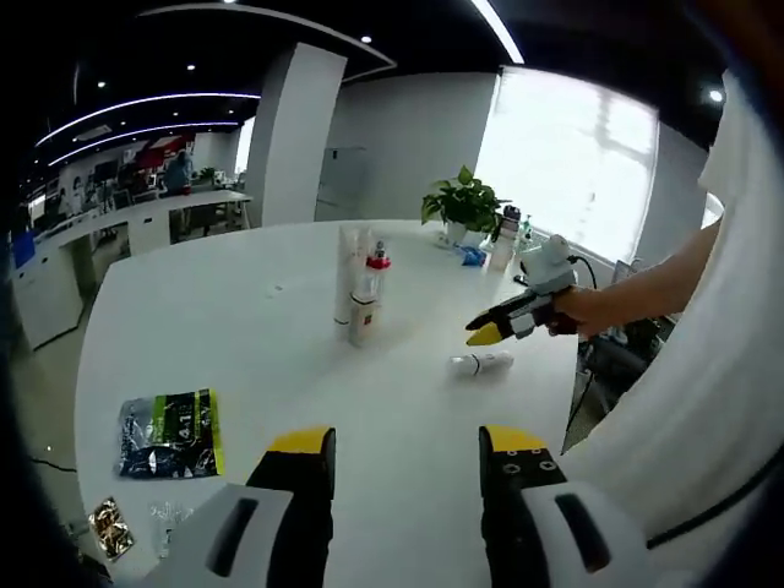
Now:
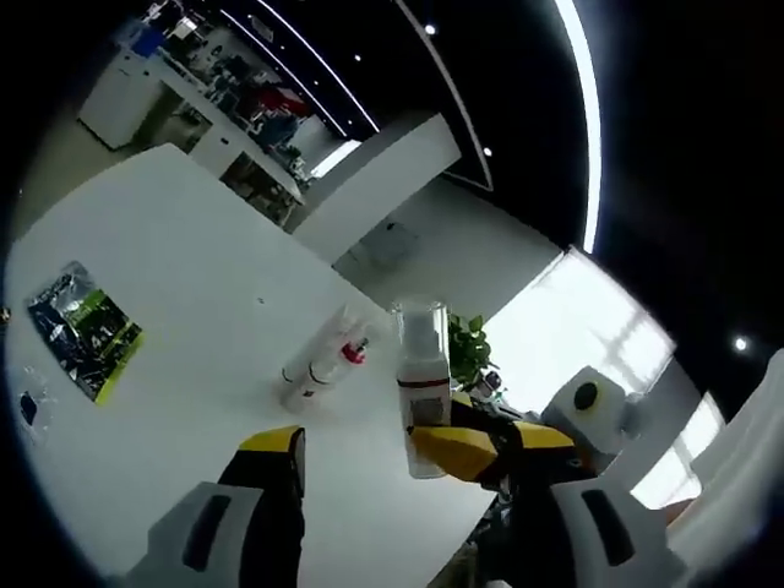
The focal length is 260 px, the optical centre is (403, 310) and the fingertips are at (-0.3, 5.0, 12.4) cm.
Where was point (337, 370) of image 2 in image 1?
[375, 283]
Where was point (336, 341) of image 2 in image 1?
[355, 262]
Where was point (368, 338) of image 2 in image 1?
[380, 240]
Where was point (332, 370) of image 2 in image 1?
[371, 286]
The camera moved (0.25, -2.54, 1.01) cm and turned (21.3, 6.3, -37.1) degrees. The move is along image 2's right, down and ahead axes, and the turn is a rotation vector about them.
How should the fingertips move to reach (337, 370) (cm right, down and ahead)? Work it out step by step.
Same point in image 1: (375, 283)
Lens distortion: too large to triangulate
Estimated depth: about 34.8 cm
Right of the camera: about -9.2 cm
Down from the camera: about 8.4 cm
From the fingertips = (right, down, depth) - fingertips = (-9.2, 8.4, 34.8) - (-0.3, 5.0, 12.4) = (-8.9, 3.4, 22.4) cm
Between the fingers? no
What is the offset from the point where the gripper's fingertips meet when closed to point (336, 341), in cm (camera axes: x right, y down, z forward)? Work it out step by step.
Same point in image 1: (355, 262)
Lens distortion: too large to triangulate
Estimated depth: about 34.9 cm
Right of the camera: about -9.3 cm
Down from the camera: about 4.3 cm
From the fingertips = (right, down, depth) - fingertips = (-9.3, 4.3, 34.9) - (-0.3, 5.0, 12.4) = (-9.0, -0.7, 22.5) cm
Between the fingers? no
